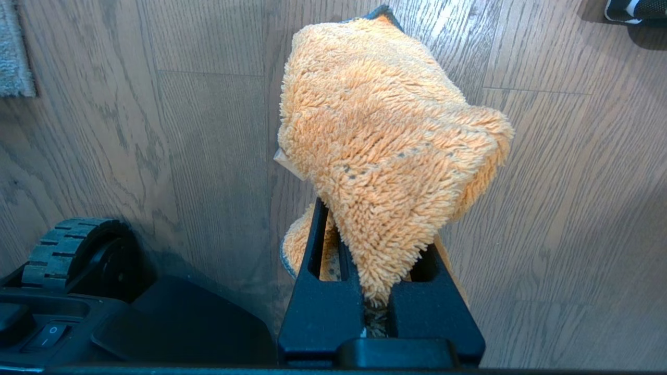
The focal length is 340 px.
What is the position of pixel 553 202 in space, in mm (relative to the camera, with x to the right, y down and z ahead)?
(293, 24, 444)

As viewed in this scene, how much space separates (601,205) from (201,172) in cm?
53.8

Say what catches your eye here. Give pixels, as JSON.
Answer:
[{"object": "cloth", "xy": [385, 130]}]

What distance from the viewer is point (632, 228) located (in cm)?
45.5

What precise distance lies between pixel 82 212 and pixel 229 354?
0.972 feet

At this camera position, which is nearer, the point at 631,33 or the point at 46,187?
the point at 631,33

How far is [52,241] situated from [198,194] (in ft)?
0.55

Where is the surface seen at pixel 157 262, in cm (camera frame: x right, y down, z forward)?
(-27.1, 11.9, 51.0)

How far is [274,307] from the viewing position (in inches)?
21.05

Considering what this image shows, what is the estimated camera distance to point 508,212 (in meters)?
0.45

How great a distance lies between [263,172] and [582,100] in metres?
0.40

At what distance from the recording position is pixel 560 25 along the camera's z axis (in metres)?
0.36

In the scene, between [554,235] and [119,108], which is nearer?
[119,108]

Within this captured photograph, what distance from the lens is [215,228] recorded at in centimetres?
48.0

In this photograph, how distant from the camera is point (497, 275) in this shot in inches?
19.57

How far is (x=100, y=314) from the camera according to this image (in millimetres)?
306

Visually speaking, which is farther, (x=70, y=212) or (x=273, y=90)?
(x=70, y=212)

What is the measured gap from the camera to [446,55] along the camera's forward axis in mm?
374
